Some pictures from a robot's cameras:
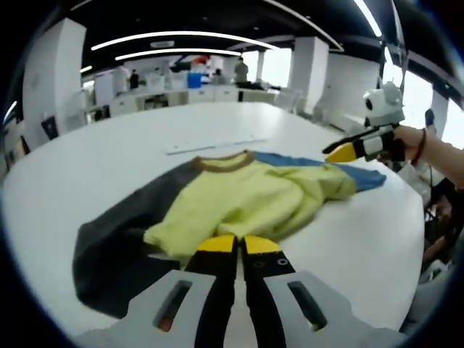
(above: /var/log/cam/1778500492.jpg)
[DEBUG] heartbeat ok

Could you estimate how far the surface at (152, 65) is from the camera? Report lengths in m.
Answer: about 4.39 metres
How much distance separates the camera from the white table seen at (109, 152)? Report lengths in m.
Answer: about 0.33 metres
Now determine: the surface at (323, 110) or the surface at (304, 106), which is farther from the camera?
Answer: the surface at (304, 106)
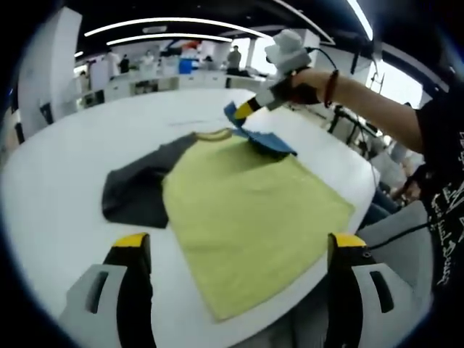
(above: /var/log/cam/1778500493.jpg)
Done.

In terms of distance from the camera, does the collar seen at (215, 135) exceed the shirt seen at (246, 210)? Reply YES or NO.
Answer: YES
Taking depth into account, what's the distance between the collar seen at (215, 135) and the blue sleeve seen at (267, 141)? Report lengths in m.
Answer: about 0.16 metres
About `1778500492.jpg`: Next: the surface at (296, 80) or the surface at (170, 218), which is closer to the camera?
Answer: the surface at (170, 218)
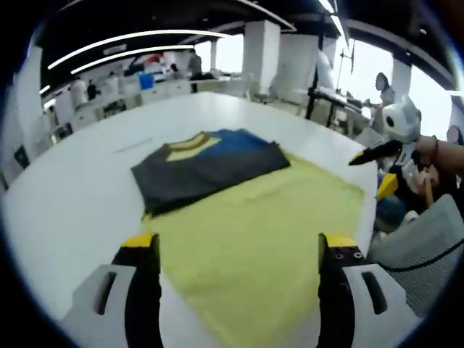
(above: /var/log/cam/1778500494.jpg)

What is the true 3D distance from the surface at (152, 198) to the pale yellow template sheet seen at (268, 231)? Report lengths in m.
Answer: about 0.19 metres
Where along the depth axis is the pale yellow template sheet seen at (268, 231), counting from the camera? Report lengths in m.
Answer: about 0.20 metres
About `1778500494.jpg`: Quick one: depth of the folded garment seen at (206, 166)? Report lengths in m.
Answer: about 0.31 metres
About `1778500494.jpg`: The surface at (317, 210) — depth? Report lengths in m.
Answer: about 0.23 metres
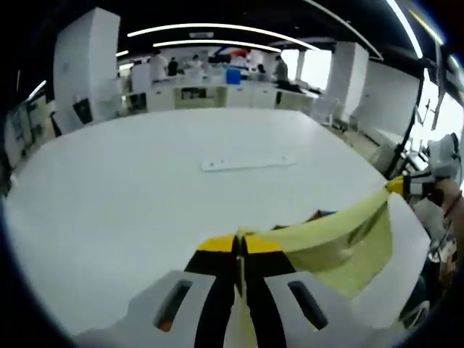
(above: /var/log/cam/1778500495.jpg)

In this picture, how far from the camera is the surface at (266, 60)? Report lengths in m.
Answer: about 5.11 metres
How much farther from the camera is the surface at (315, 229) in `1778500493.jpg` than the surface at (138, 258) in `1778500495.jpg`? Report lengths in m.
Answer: 0.05 metres
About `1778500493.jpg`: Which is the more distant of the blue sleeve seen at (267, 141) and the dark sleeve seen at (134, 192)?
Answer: the blue sleeve
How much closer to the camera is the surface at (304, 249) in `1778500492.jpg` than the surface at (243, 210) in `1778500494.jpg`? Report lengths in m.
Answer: 0.06 metres
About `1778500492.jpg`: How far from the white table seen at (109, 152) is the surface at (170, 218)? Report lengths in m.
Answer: about 0.34 metres
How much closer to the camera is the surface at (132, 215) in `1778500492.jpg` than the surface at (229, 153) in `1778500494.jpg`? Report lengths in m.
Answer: 0.19 metres
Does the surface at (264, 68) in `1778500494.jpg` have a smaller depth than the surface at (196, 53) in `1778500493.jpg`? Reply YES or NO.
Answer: YES
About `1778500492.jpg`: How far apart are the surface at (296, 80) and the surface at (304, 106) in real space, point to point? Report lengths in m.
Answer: about 1.15 metres
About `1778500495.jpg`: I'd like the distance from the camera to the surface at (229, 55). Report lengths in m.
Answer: about 5.00 metres
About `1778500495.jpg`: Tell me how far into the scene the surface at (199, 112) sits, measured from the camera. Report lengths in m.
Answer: about 0.81 metres
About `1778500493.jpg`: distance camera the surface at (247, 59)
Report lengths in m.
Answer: about 5.12 metres
